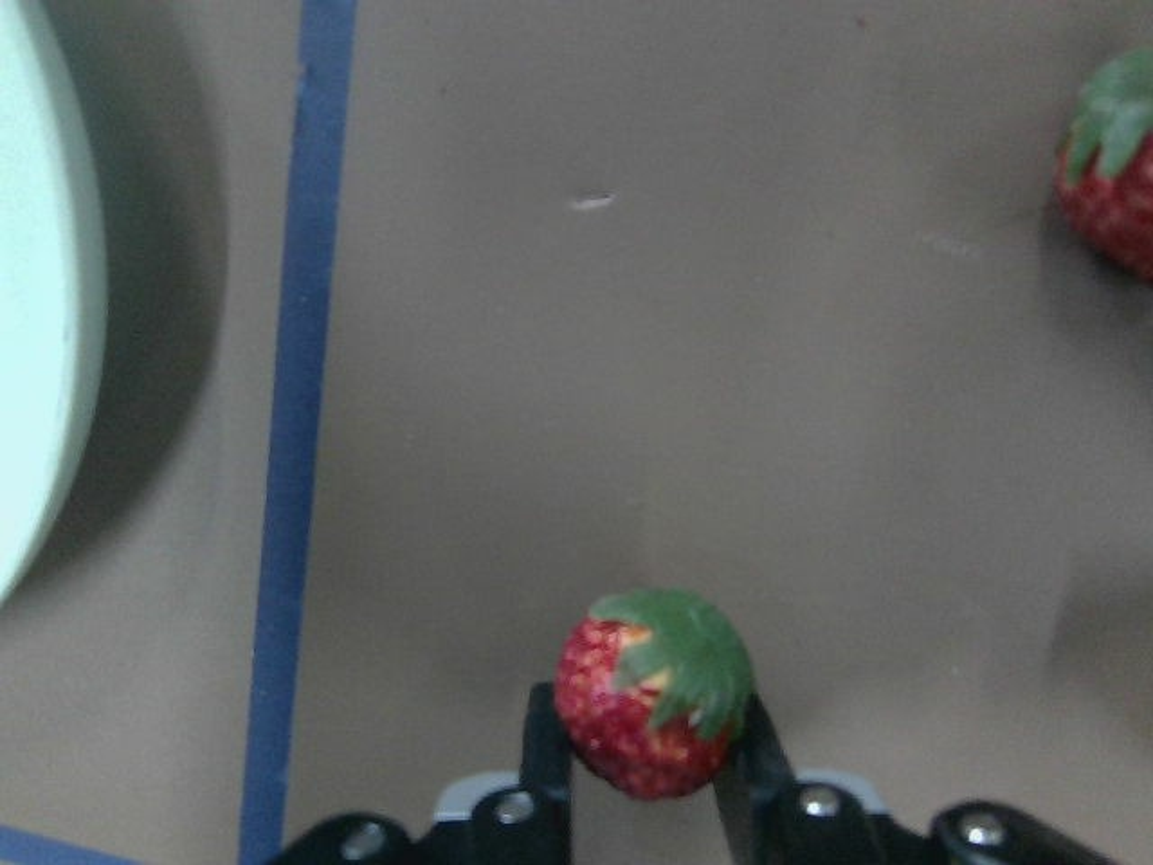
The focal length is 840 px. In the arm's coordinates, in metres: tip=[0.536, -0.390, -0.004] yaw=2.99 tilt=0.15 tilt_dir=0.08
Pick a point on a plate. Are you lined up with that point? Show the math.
Plate: at (54, 292)
Going straight down, the gripper lands at: (642, 736)
Offset right in the image ≈ -0.093 m
Offset up in the image ≈ 0.087 m
Image right, in the arm's axes = (cos(yaw), sin(yaw)) = (cos(2.99), sin(2.99)) = (-0.989, 0.151)
Image up, in the arm's axes = (-sin(yaw), cos(yaw)) = (-0.151, -0.989)
Move = offset right × image right + offset up × image up = -0.093 × (-0.989, 0.151) + 0.087 × (-0.151, -0.989) = (0.079, -0.100) m
Goal = tip + move = (0.536, -0.390) + (0.079, -0.100) = (0.615, -0.490) m
Distance to move = √(0.079² + (-0.100)²) = 0.127 m
Lined up (within 0.02 m)? 0.127 ≥ 0.02, so no
